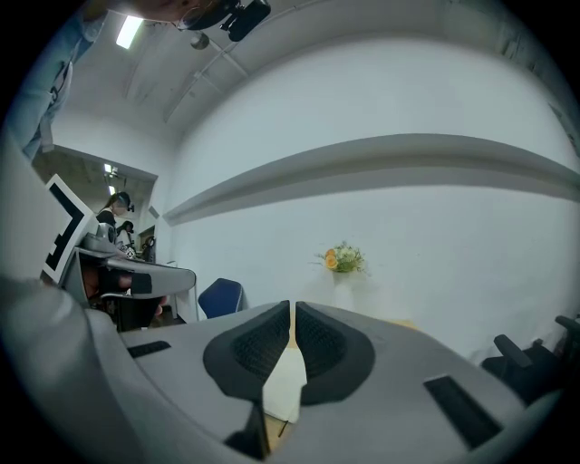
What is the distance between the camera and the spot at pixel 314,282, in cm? 66.1 centimetres
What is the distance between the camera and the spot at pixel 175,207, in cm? 134.2 centimetres
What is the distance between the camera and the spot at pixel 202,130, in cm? 134.4 centimetres
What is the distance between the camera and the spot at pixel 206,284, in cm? 110.0 centimetres
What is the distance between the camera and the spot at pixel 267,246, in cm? 82.4 centimetres
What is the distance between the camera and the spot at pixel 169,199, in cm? 151.1 centimetres
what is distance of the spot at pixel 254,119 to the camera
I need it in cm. 83.5 centimetres
